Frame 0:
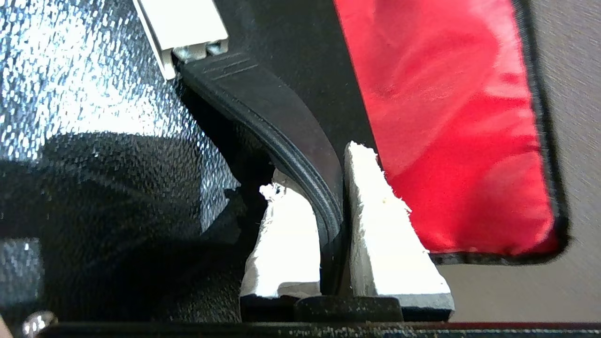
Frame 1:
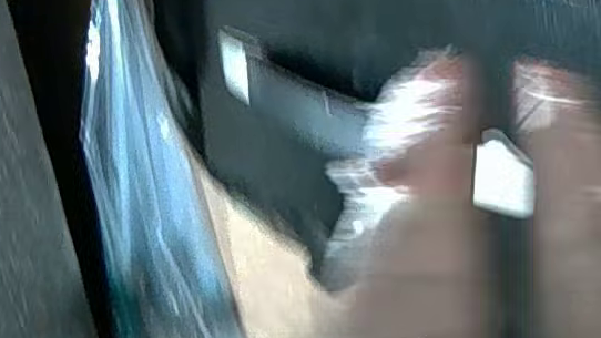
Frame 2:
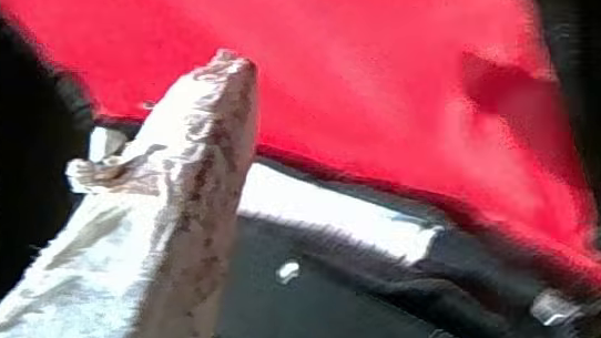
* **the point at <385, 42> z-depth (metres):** 0.190
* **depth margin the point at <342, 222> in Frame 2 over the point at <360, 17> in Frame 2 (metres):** 0.061
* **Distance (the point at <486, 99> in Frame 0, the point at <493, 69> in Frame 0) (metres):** 0.024
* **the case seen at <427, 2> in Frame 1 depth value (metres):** 0.290
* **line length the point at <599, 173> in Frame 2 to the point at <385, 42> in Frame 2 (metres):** 0.066
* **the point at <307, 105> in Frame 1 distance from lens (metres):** 0.343
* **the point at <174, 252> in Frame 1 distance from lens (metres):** 0.829
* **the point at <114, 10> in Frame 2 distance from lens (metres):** 0.249
